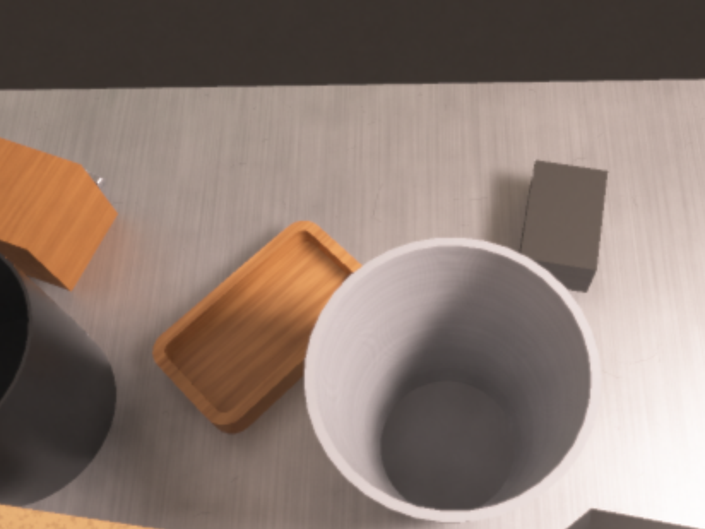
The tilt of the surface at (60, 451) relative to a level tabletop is 88°.
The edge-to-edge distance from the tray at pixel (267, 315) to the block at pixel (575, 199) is 6.6 centimeters.
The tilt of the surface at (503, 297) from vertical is 7°.
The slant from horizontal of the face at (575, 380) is 83°.
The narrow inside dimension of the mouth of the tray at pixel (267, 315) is 4.4 centimeters.
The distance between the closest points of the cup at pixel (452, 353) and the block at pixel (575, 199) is 5.1 centimeters.
